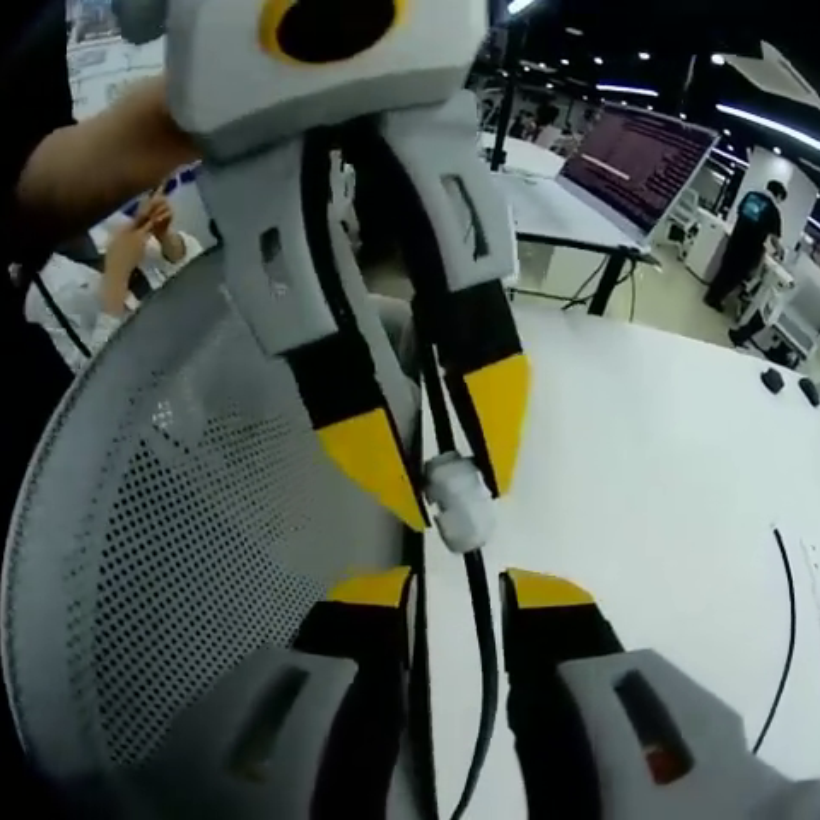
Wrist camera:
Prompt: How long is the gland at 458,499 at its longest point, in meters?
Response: Estimated 0.031 m.

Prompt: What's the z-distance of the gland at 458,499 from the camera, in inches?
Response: Close to 4.0 in.

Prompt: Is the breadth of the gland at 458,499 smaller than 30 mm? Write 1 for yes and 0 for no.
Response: 1

